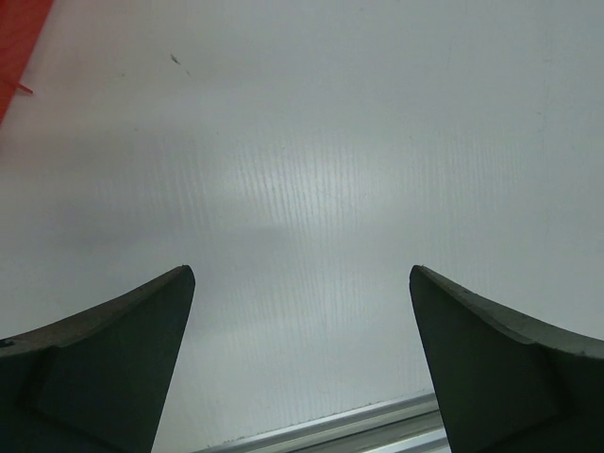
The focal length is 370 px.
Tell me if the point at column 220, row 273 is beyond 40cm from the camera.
No.

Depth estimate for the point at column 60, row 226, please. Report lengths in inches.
9.0

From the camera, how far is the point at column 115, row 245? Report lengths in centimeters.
23.7

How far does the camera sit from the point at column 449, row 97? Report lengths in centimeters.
28.7

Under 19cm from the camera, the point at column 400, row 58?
No.

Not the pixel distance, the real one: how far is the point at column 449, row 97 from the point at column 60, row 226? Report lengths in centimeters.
29.0

